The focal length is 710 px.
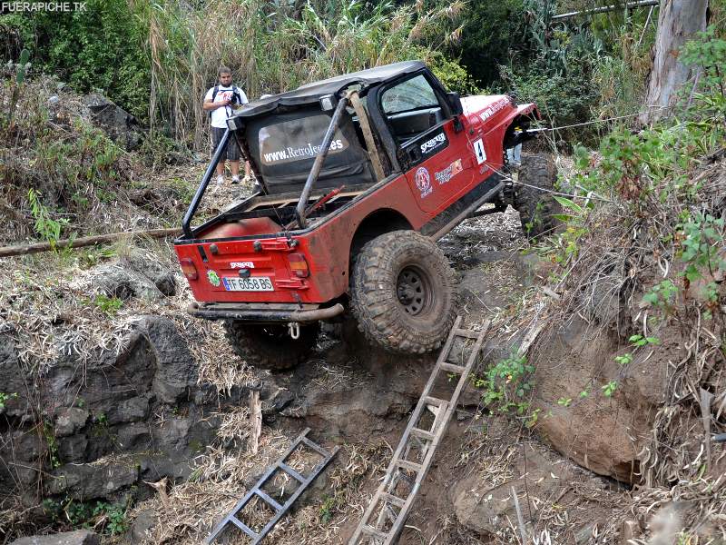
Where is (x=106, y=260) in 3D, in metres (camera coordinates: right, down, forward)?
(-2.65, -0.13, 7.31)

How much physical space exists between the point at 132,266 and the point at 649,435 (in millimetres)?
5155

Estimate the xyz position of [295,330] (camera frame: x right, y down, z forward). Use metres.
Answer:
(-0.56, 0.48, 5.85)

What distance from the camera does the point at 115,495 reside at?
6242 millimetres

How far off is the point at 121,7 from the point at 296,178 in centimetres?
678

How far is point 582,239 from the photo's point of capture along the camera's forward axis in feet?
16.4

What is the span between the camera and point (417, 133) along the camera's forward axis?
6.30 meters

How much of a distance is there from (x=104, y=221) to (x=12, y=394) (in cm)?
278

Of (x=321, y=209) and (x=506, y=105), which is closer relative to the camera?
(x=321, y=209)

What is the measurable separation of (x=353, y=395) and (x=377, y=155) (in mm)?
2133

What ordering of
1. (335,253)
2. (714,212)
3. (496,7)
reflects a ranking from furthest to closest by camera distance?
(496,7), (335,253), (714,212)

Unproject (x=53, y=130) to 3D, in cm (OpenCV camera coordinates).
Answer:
(-380, -174, 867)

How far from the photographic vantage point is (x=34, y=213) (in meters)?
7.49

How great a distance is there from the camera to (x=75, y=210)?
8.29m

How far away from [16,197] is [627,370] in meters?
6.70

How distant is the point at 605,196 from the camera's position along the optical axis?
15.5 feet

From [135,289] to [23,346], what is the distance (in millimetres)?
1211

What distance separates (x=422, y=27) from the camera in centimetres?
1165

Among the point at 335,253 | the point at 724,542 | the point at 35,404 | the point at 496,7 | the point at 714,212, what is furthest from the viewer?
the point at 496,7

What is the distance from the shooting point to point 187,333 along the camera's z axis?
6.66m

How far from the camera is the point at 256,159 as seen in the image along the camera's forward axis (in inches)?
242

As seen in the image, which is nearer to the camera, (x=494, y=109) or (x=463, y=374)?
(x=463, y=374)

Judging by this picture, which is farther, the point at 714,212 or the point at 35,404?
the point at 35,404
